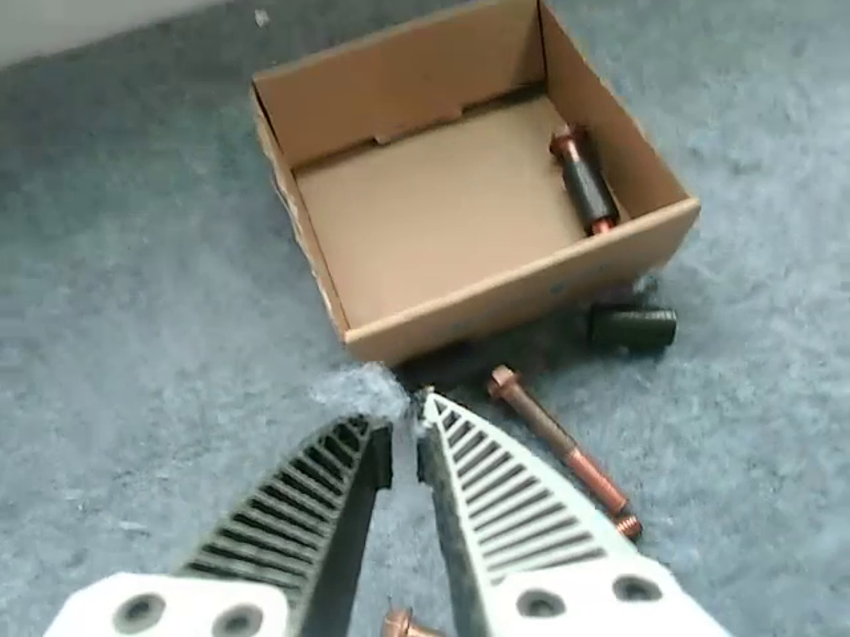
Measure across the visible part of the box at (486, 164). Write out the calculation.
Real size ≈ 15.6 cm
Opposite edges: (293, 231), (630, 115)
Apparent size = sqrt((630 - 293)^2 + (231 - 115)^2) = 356 px
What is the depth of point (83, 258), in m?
0.317
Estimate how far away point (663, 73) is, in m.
0.336
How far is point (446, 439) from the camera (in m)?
0.115
